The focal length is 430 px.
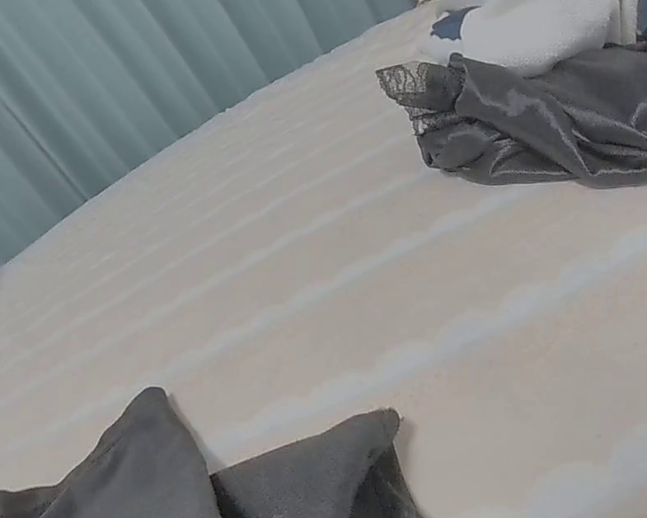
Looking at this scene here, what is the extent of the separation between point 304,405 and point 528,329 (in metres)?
0.095

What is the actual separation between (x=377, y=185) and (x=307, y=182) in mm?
85

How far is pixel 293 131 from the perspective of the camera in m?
0.564

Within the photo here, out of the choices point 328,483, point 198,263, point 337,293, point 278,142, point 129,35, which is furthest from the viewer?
point 129,35

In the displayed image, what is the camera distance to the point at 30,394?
302mm

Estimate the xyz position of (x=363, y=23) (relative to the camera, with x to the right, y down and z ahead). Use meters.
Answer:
(0.155, -0.784, 1.411)

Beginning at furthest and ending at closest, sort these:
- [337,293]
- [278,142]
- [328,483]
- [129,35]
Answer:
[129,35]
[278,142]
[337,293]
[328,483]

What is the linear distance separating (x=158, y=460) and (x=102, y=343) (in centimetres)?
19.0

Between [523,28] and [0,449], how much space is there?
483 millimetres

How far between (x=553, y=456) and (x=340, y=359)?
0.319 ft

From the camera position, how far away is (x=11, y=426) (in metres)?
0.275

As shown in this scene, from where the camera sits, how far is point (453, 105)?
28.2cm

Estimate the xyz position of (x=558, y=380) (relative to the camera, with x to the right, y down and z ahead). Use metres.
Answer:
(0.083, 0.038, 0.139)

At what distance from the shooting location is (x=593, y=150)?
0.214 meters

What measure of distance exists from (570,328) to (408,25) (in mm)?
895

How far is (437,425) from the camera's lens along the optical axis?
14.3 centimetres

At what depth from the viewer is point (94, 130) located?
137.3 centimetres

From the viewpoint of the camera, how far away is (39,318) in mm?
468

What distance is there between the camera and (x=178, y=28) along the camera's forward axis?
1.296 metres

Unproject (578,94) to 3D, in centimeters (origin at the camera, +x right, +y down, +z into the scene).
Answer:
(14.3, -9.6, 23.0)

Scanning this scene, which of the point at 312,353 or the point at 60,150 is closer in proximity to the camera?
the point at 312,353

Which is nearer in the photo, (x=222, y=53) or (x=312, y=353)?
(x=312, y=353)

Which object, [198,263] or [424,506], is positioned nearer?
[424,506]
